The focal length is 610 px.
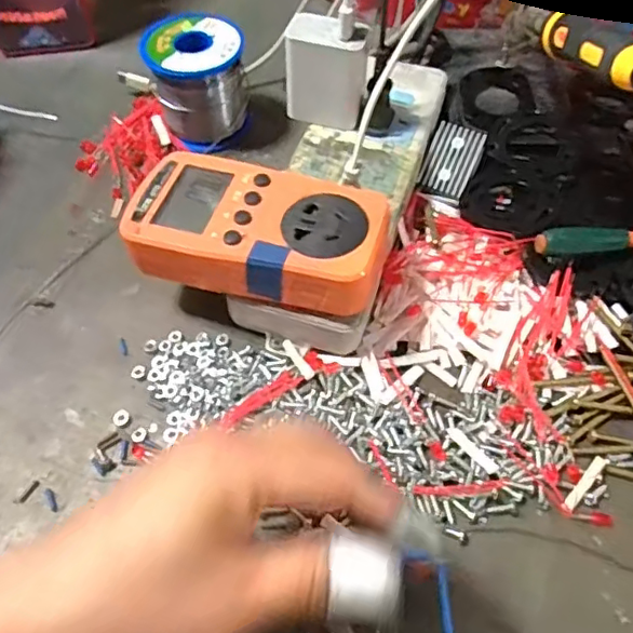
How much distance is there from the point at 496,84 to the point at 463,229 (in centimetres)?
13.6

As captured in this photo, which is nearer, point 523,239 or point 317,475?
point 317,475

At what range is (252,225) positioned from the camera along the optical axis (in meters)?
0.295

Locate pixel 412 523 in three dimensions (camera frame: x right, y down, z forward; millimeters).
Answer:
(30, 65, 191)

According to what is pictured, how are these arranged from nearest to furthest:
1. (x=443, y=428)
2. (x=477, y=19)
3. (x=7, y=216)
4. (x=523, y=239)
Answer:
1. (x=443, y=428)
2. (x=523, y=239)
3. (x=7, y=216)
4. (x=477, y=19)

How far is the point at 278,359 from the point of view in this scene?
0.323 meters

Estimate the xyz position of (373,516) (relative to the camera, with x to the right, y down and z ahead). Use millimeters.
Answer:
(18, 62, 188)

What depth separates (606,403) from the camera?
31.0 centimetres

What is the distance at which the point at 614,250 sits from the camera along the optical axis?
0.342 m

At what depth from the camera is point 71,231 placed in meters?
0.377

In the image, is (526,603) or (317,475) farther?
(526,603)

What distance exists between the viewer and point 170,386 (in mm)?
316

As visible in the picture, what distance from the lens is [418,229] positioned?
14.58 inches

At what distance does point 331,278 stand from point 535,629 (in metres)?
0.173

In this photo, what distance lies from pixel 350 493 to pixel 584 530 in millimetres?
152

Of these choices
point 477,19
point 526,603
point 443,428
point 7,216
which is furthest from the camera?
point 477,19

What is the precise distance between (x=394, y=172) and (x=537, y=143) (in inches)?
4.34

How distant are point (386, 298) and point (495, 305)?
61 mm

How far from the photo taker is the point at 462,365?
1.061 ft

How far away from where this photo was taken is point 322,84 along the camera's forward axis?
1.187ft

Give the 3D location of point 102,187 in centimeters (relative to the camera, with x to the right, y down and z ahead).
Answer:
(-14.1, -8.5, 39.8)

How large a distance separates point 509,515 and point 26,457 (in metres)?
0.236
